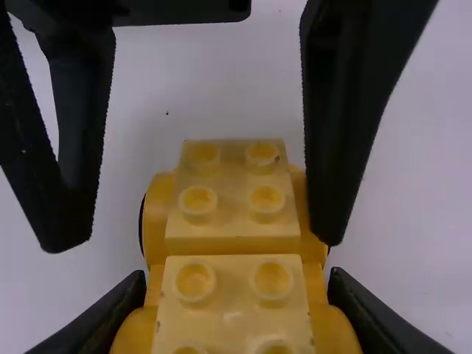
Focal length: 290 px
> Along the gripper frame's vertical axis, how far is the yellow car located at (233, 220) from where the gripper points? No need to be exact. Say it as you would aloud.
Up: three centimetres
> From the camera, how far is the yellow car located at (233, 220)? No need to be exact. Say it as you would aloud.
Seven centimetres
